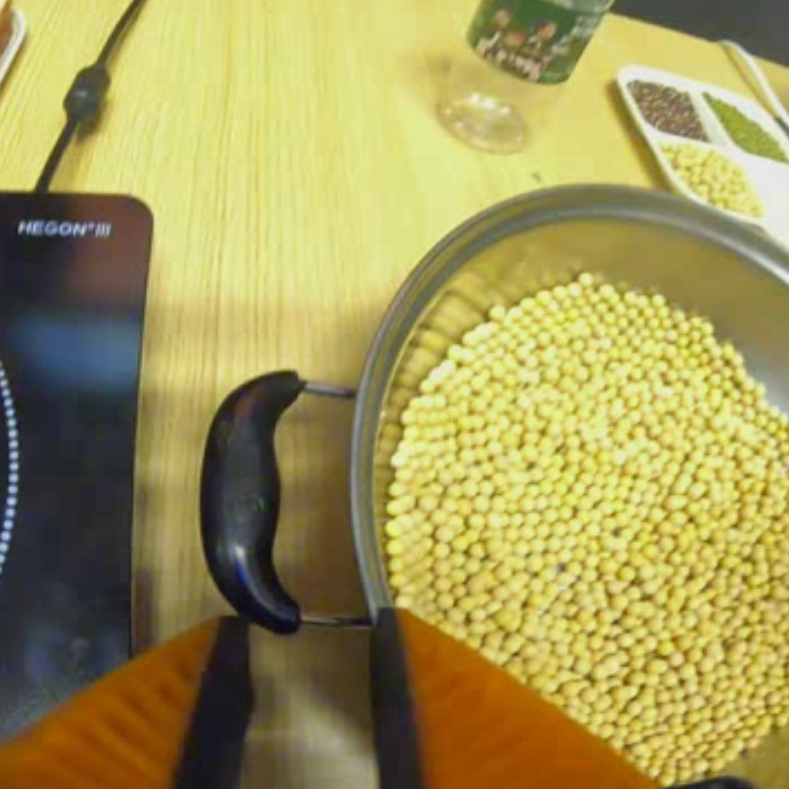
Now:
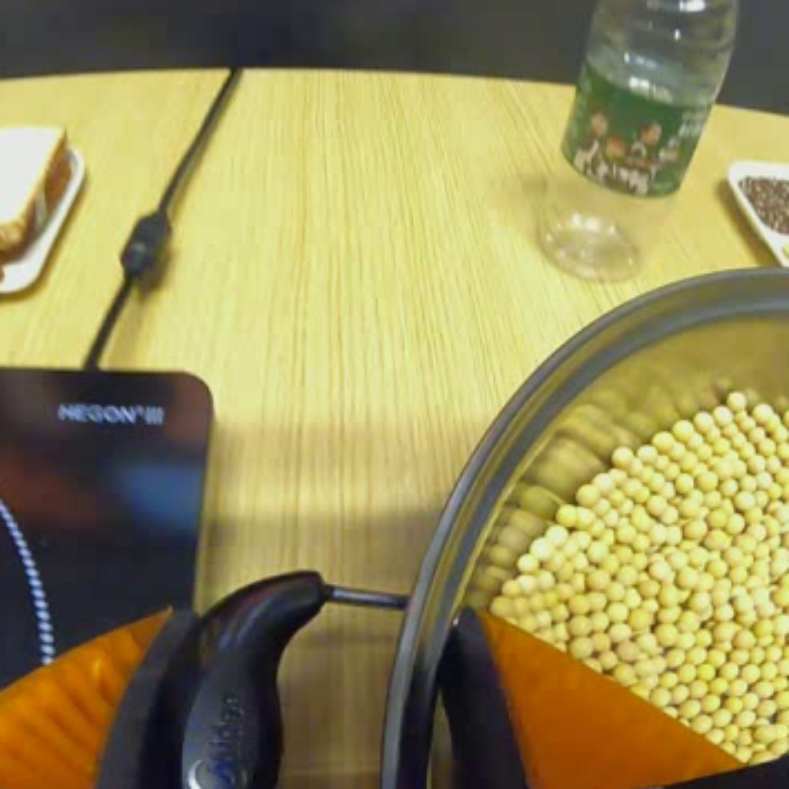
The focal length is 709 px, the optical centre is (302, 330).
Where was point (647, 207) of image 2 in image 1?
[539, 92]
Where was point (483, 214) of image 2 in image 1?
[389, 86]
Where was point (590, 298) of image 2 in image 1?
[480, 166]
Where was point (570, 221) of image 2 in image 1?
[468, 98]
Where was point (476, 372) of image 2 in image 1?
[375, 219]
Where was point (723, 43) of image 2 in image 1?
out of view
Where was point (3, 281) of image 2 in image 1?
out of view
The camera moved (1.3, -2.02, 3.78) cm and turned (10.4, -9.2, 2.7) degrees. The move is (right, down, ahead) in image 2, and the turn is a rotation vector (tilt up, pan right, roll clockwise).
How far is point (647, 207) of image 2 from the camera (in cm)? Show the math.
Same point in image 1: (539, 92)
Lens distortion: too large to triangulate
Depth by eye ≈ 27.3 cm
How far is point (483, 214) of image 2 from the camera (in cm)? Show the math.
Same point in image 1: (389, 86)
Lens distortion: too large to triangulate
Depth by eye ≈ 34.2 cm
